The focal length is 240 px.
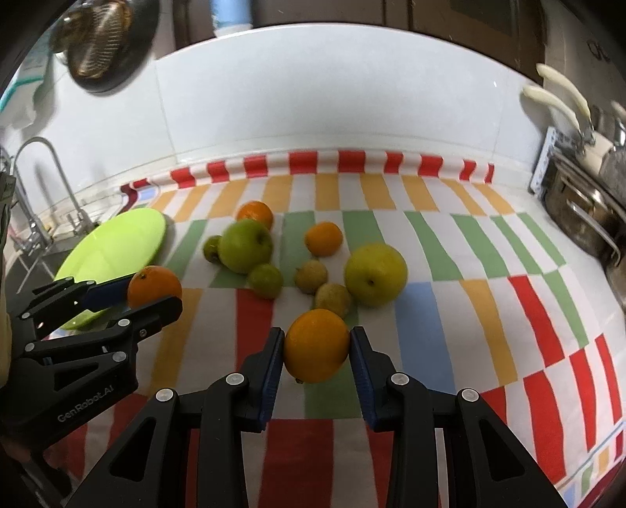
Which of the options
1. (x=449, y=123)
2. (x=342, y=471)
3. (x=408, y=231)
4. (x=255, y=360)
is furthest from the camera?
(x=449, y=123)

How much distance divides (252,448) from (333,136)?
39.6 cm

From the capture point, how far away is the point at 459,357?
0.504ft

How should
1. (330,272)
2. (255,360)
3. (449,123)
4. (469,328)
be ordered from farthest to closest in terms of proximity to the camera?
(449,123) > (330,272) > (469,328) > (255,360)

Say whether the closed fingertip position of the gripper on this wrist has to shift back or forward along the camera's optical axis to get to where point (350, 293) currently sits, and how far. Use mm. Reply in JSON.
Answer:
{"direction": "forward", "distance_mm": 54}

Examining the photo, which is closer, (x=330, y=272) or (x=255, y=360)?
(x=255, y=360)

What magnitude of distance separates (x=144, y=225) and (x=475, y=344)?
40.6 centimetres

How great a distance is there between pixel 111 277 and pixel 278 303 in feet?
0.73

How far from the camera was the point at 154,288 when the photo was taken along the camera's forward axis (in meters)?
0.13

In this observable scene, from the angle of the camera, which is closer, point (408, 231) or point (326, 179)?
point (408, 231)

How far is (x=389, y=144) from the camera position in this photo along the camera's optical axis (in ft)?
1.12

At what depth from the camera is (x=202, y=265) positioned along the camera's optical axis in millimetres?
231

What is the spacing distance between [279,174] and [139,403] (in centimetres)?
35.6

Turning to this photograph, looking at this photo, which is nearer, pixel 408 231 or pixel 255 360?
pixel 255 360

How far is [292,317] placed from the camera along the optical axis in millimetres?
187

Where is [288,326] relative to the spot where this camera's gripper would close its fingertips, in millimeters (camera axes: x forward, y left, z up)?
(53, 23, -8)

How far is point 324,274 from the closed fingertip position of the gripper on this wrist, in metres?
0.07

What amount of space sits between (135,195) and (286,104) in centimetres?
33.8

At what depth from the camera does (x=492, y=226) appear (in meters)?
0.27

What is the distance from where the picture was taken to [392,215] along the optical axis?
279 mm

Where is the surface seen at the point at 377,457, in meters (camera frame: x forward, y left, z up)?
(0.112, -0.038, -0.117)

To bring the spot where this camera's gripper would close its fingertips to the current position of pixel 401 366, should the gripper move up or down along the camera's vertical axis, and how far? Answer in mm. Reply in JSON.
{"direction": "down", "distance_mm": 33}

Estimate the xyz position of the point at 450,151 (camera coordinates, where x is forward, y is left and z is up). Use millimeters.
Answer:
(339, -234, 207)

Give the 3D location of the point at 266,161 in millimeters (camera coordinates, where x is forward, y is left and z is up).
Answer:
(343, 77, 166)

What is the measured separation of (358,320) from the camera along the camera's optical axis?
0.18 metres

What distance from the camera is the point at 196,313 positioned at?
0.626ft

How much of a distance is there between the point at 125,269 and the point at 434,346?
1.090 ft
